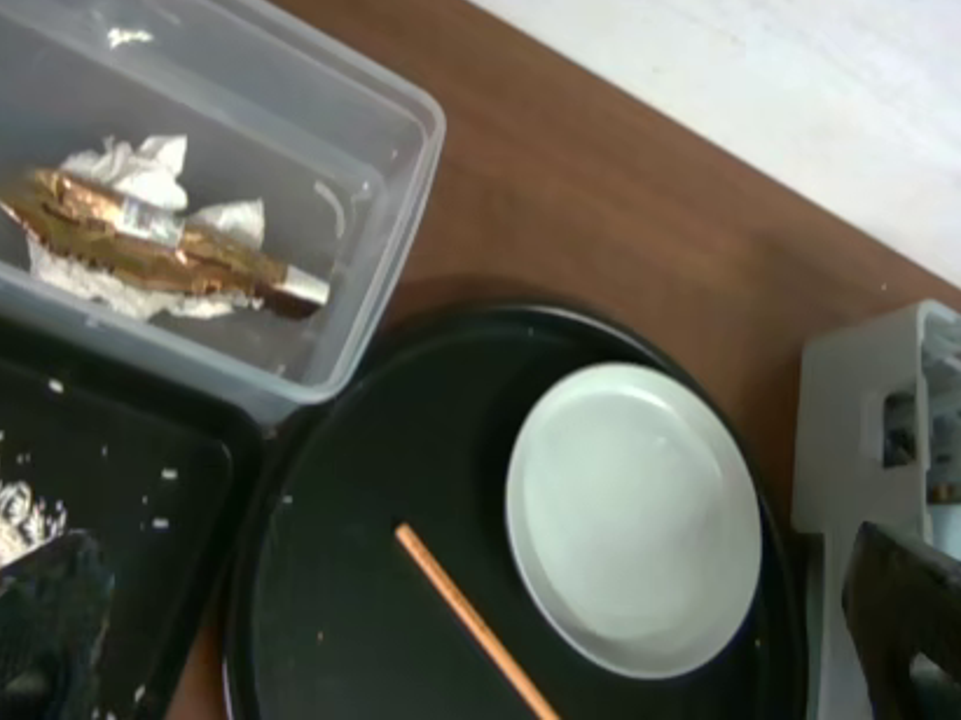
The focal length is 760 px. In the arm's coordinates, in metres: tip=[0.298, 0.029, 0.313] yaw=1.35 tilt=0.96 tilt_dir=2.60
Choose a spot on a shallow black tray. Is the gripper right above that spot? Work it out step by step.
Shallow black tray: pixel (347, 641)
Where the gripper would land: (204, 628)
Gap right in the picture ≈ 0.073 m
Gap up in the picture ≈ -0.005 m
Picture right, in the arm's axes = (cos(yaw), sin(yaw)) = (cos(1.35), sin(1.35)) = (0.219, 0.976)
Picture up, in the arm's axes = (-sin(yaw), cos(yaw)) = (-0.976, 0.219)
Move = gap right × picture right + gap up × picture up = 0.073 × (0.219, 0.976) + (-0.005) × (-0.976, 0.219) = (0.021, 0.070) m
New position = tip + move = (0.298, 0.029) + (0.021, 0.070) = (0.319, 0.099) m
Distance to move = √(0.021² + 0.070²) = 0.073 m
Lined up (within 0.02 m)? 0.073 ≥ 0.02, so no
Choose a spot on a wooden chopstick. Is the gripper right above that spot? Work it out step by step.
Wooden chopstick: pixel (408, 536)
Where the gripper would land: (204, 628)
Gap right in the picture ≈ 0.103 m
Gap up in the picture ≈ 0.050 m
Picture right, in the arm's axes = (cos(yaw), sin(yaw)) = (cos(1.35), sin(1.35)) = (0.219, 0.976)
Picture up, in the arm's axes = (-sin(yaw), cos(yaw)) = (-0.976, 0.219)
Move = gap right × picture right + gap up × picture up = 0.103 × (0.219, 0.976) + 0.050 × (-0.976, 0.219) = (-0.026, 0.111) m
New position = tip + move = (0.298, 0.029) + (-0.026, 0.111) = (0.272, 0.140) m
Distance to move = √((-0.026)² + 0.111²) = 0.114 m
Lined up (within 0.02 m)? 0.114 ≥ 0.02, so no
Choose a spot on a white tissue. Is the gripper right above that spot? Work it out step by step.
White tissue: pixel (139, 171)
Where the gripper would land: (204, 628)
Gap right in the picture ≈ -0.069 m
Gap up in the picture ≈ 0.209 m
Picture right, in the arm's axes = (cos(yaw), sin(yaw)) = (cos(1.35), sin(1.35)) = (0.219, 0.976)
Picture up, in the arm's axes = (-sin(yaw), cos(yaw)) = (-0.976, 0.219)
Move = gap right × picture right + gap up × picture up = -0.069 × (0.219, 0.976) + 0.209 × (-0.976, 0.219) = (-0.219, -0.022) m
New position = tip + move = (0.298, 0.029) + (-0.219, -0.022) = (0.079, 0.007) m
Distance to move = √((-0.219)² + (-0.022)²) = 0.220 m
Lined up (within 0.02 m)? 0.220 ≥ 0.02, so no
